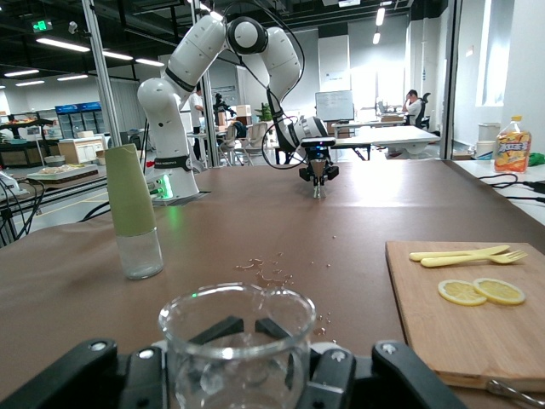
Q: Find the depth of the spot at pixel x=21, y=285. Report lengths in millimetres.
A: 596
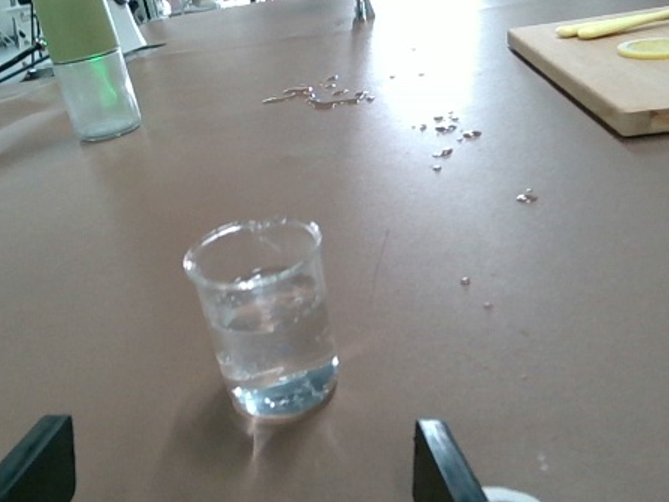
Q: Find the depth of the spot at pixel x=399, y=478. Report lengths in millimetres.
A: 185
